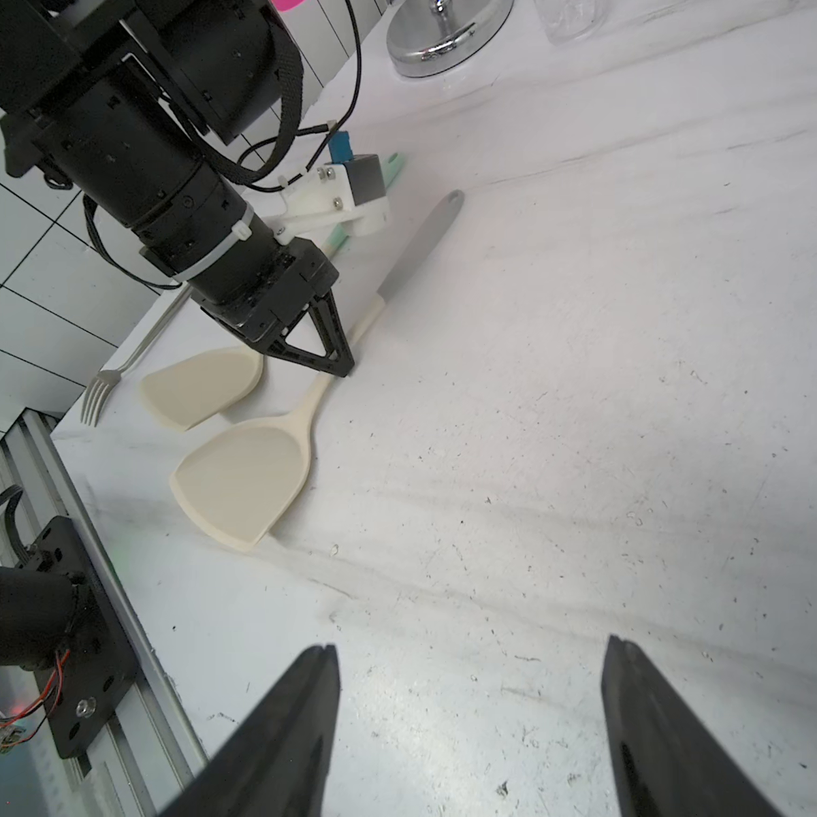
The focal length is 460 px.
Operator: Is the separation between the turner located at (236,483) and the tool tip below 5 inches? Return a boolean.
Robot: False
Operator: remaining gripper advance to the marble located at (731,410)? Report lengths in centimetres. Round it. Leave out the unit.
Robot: 16
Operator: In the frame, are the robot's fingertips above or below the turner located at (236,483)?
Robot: Below
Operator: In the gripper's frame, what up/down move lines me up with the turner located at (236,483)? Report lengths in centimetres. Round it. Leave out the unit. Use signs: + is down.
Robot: +11
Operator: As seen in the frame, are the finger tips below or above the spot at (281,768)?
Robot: Above
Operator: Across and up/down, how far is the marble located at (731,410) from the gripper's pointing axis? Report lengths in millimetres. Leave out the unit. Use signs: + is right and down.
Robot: (+141, +23)
